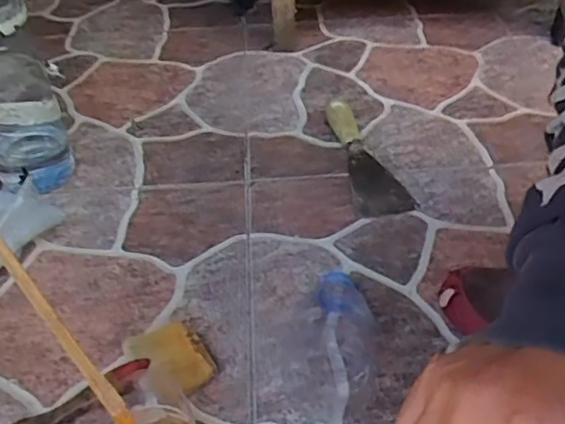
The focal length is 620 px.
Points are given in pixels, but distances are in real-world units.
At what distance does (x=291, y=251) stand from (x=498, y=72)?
1.512 feet

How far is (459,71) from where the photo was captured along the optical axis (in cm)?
88.3

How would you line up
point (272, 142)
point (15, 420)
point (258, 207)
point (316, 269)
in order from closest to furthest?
point (15, 420) < point (316, 269) < point (258, 207) < point (272, 142)

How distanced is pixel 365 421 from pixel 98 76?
659 millimetres

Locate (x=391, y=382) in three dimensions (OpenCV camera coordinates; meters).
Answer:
(0.087, 0.137, 0.491)

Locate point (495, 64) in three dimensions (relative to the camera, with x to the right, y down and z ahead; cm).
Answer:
(30.3, -20.9, 89.3)

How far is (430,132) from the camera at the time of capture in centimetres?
76.0

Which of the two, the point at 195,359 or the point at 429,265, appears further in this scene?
the point at 429,265

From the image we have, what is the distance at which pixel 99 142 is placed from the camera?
77.7 centimetres

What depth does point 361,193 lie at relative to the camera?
0.671m

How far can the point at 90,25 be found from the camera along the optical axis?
3.467ft

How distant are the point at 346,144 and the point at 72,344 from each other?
0.443m

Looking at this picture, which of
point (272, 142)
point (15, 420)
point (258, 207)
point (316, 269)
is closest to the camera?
point (15, 420)

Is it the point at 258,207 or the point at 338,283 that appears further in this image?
the point at 258,207

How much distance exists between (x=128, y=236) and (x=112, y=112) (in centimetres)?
25.7

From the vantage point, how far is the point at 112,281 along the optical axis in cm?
59.0

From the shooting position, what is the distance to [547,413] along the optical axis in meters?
0.191

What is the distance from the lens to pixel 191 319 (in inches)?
21.56

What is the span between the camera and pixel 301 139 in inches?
29.93

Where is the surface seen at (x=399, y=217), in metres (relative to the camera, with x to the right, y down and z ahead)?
(0.121, 0.006, 0.642)

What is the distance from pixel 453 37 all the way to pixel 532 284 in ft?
2.567

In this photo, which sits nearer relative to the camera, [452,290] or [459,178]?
[452,290]

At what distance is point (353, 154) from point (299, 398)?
0.331m
